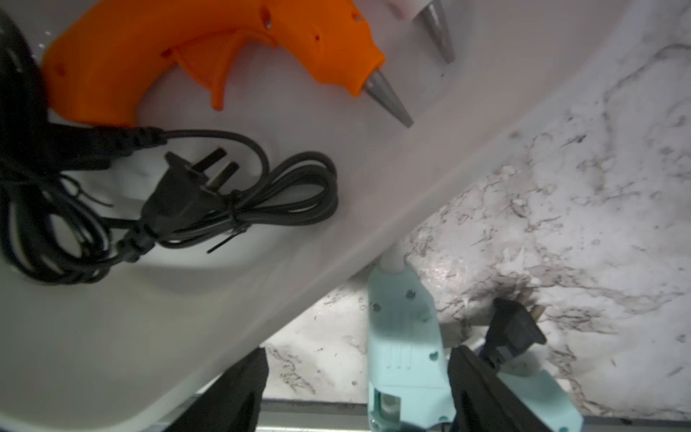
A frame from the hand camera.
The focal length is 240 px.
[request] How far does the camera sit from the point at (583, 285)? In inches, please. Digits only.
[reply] 5.3
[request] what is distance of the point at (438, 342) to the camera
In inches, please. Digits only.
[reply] 4.6
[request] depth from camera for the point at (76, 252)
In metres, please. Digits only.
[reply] 0.106
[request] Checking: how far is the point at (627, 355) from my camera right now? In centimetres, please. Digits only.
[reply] 14.4
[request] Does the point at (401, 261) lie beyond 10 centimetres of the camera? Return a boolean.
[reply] true
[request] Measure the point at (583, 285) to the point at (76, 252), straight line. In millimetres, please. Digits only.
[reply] 252
